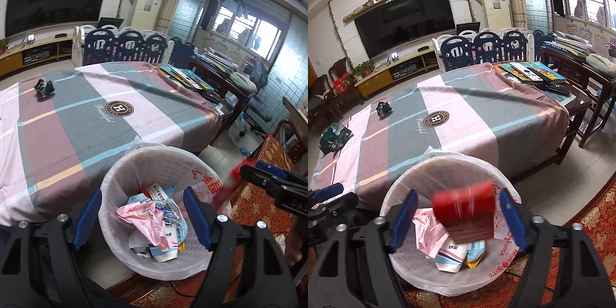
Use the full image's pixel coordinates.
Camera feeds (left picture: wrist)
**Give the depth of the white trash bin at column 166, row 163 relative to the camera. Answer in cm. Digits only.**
35.4

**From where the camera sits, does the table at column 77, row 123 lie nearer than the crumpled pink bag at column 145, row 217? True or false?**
false

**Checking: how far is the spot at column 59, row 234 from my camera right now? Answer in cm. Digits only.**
6.1

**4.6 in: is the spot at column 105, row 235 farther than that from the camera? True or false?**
true

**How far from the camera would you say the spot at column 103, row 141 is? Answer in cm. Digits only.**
30.7

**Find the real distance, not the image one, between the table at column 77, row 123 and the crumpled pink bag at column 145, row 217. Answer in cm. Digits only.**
27.3

